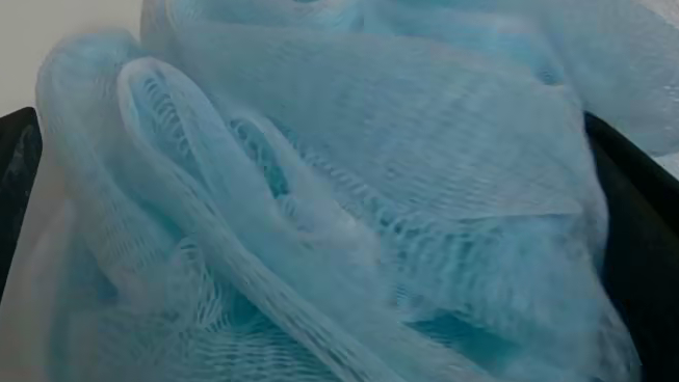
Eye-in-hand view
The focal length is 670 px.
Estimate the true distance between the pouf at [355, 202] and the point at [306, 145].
approx. 1.0 cm

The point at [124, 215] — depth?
approx. 9.3 cm

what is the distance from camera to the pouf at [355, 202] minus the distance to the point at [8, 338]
approx. -9.1 cm

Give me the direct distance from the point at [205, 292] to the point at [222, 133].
approx. 2.1 cm

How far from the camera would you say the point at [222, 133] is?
approx. 9.0 cm

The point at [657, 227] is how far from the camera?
approx. 9.6 cm

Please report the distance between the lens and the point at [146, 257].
approx. 9.1 cm

